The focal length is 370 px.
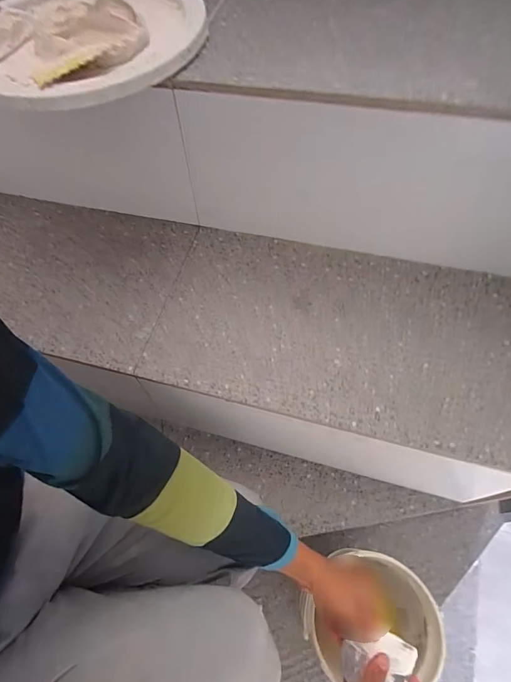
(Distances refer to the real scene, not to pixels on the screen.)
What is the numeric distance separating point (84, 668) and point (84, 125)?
647 mm

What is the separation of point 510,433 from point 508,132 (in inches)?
13.80

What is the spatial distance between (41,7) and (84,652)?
2.582 feet

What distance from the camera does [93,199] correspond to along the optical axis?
0.658m

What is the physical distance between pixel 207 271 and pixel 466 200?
0.392m

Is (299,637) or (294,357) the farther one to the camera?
(299,637)

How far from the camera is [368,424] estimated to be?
43.8 centimetres

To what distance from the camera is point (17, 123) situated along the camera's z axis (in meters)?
0.559

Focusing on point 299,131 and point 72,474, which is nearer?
point 72,474

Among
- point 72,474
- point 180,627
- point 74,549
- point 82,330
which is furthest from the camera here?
point 82,330

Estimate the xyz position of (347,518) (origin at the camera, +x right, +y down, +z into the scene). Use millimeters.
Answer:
(141, 275, 554)

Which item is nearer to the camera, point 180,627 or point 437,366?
point 180,627

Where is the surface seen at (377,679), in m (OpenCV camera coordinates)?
(0.132, 0.367, 0.377)

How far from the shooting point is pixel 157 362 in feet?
1.597

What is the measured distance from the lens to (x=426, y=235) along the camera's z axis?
646 millimetres

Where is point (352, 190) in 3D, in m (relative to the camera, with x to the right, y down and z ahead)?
(0.141, -0.219, 0.572)

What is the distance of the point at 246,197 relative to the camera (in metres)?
0.598

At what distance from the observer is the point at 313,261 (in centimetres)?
56.8

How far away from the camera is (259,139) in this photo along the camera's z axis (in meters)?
0.489

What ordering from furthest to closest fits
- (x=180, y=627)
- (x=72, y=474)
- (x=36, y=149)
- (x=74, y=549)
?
(x=36, y=149) → (x=74, y=549) → (x=180, y=627) → (x=72, y=474)

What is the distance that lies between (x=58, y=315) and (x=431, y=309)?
1.742 ft

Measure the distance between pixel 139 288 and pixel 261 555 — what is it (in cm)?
40.0

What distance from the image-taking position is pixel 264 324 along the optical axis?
1.698 ft
